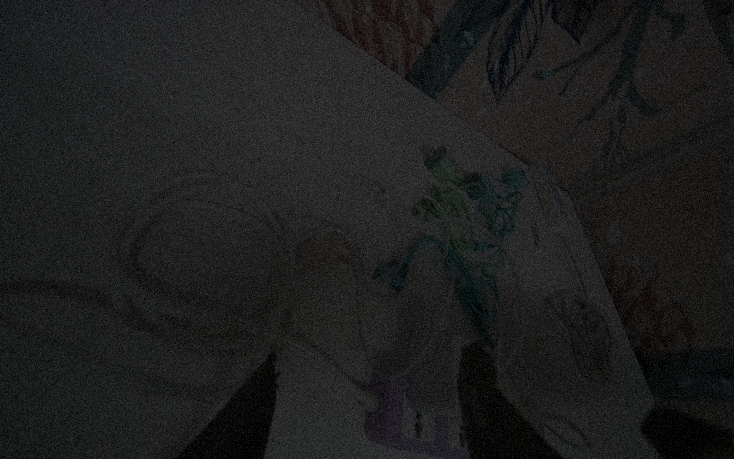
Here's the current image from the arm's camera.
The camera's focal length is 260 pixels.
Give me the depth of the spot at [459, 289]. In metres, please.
0.340

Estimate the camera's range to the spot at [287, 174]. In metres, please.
0.273

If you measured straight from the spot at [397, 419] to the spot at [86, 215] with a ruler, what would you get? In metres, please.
0.260

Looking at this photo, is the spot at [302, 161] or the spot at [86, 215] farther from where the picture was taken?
spot at [302, 161]

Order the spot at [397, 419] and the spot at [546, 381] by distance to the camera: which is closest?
spot at [397, 419]

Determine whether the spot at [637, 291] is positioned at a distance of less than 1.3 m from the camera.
yep

